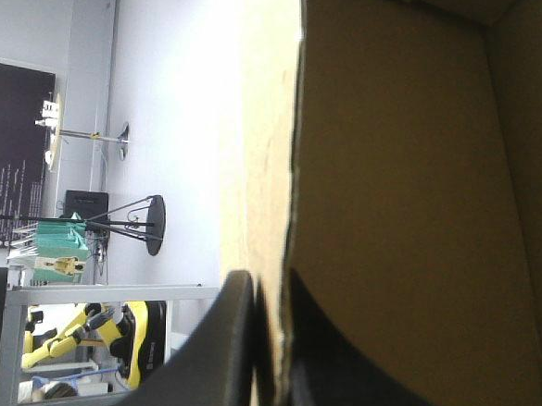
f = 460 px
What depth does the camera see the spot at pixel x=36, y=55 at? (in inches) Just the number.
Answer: 163.9
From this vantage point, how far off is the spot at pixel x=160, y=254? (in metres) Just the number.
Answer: 3.106
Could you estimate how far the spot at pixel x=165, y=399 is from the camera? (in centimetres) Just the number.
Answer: 6.5
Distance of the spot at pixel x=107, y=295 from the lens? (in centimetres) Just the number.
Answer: 156.0
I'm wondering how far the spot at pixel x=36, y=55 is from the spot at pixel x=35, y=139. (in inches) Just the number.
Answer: 31.1
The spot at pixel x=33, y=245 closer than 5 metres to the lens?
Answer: Yes
